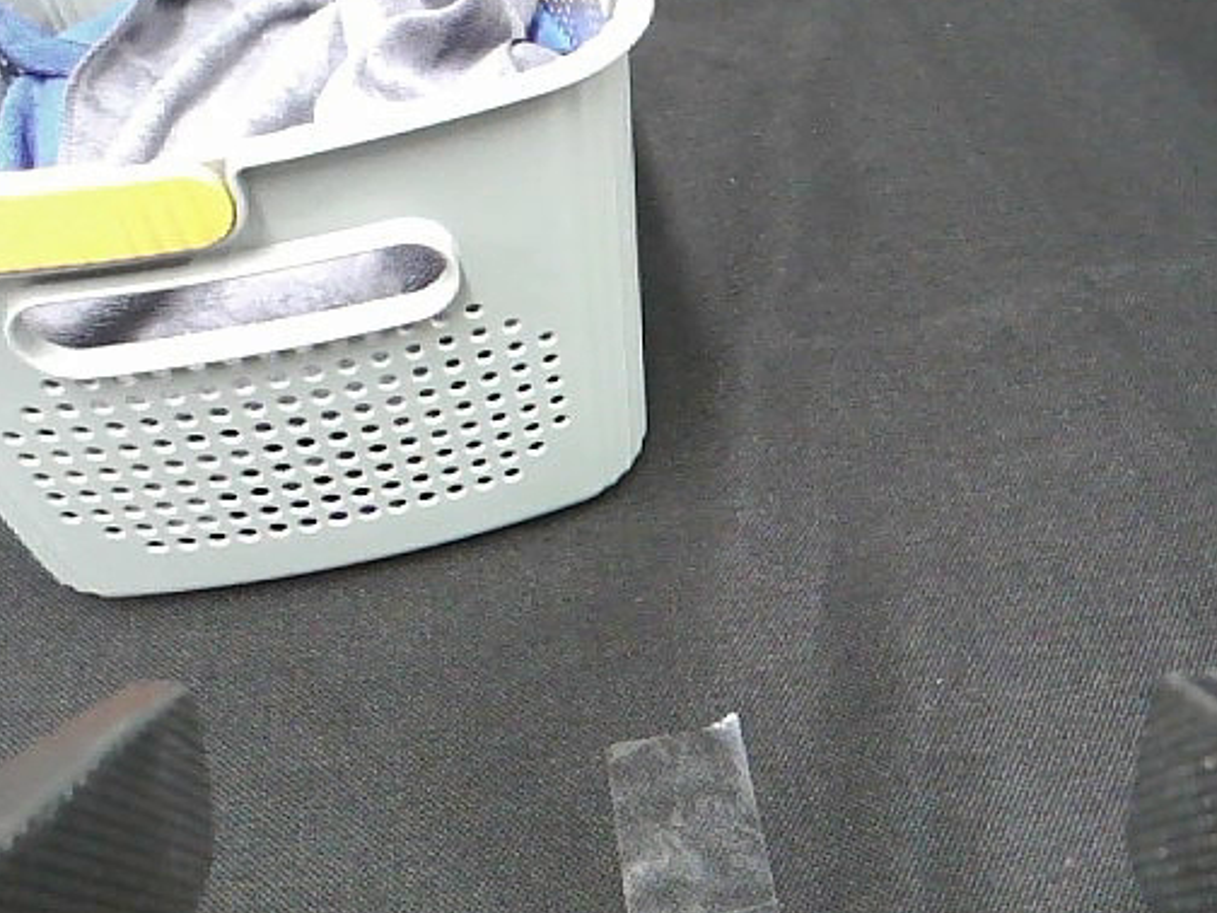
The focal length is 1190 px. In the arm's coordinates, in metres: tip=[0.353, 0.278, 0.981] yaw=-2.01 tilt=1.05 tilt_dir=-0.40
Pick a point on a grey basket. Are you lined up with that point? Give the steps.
Grey basket: pixel (341, 315)
Where the gripper would land if it went straight down: below the picture
Gap right in the picture ≈ -0.104 m
Gap up in the picture ≈ 0.202 m
Picture right, in the arm's axes = (cos(yaw), sin(yaw)) = (cos(-2.01), sin(-2.01)) = (-0.425, -0.905)
Picture up, in the arm's axes = (-sin(yaw), cos(yaw)) = (0.905, -0.425)
Move = gap right × picture right + gap up × picture up = -0.104 × (-0.425, -0.905) + 0.202 × (0.905, -0.425) = (0.227, 0.008) m
Goal = tip + move = (0.353, 0.278) + (0.227, 0.008) = (0.580, 0.286) m
Length of the move = √(0.227² + 0.008²) = 0.227 m
Lined up (within 0.02 m)? 0.227 ≥ 0.02, so no
